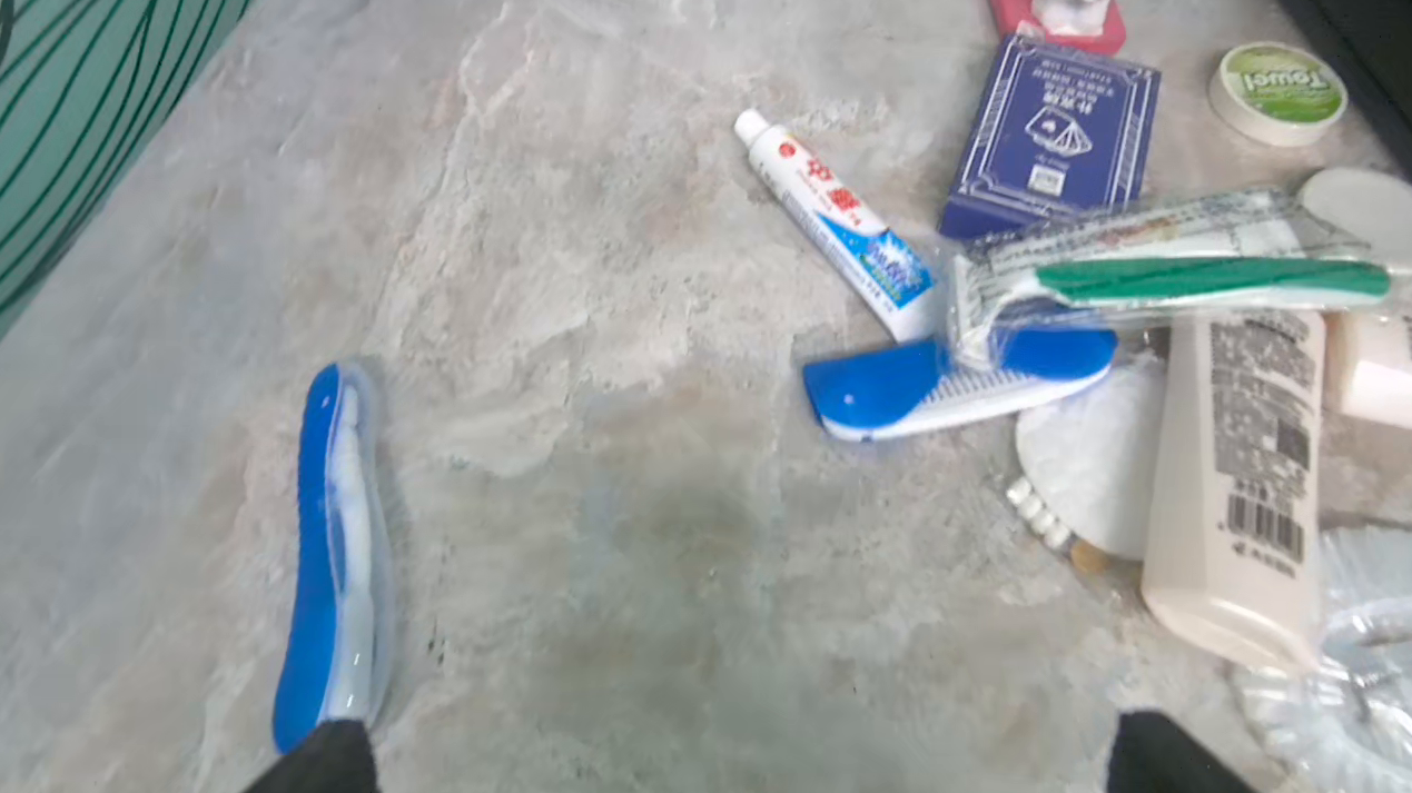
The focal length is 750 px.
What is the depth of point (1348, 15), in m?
0.29
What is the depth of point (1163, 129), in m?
0.29
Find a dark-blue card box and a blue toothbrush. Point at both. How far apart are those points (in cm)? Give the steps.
Dark-blue card box: pixel (1056, 138), depth ≈ 26.8 cm
Blue toothbrush: pixel (336, 549), depth ≈ 20.6 cm
Difference in the image plane ≈ 25.5 cm
Depth difference = 26.8 - 20.6 = 6.2 cm
Distance = sqrt(difference in the image plane^2 + depth difference^2) = sqrt(25.5^2 + 6.2^2) = 26.2 cm
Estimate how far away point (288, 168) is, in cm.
30.4
